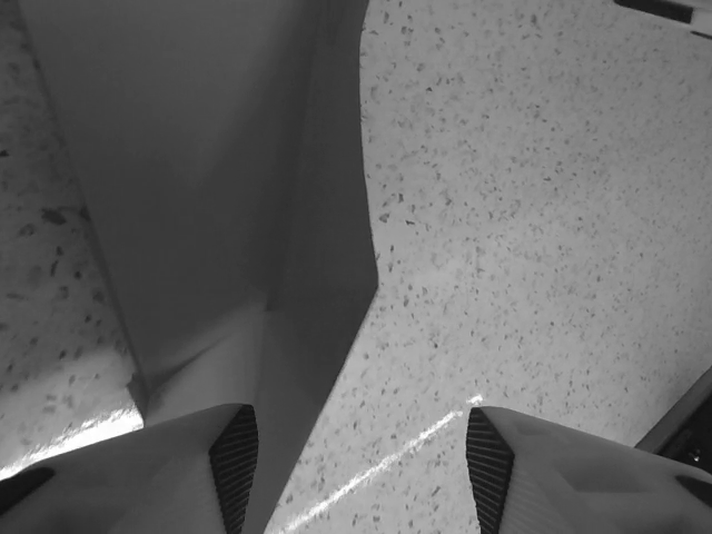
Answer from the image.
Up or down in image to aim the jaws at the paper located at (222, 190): Up
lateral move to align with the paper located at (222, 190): Left by 0.04 metres
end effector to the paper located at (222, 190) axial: 0.05 metres
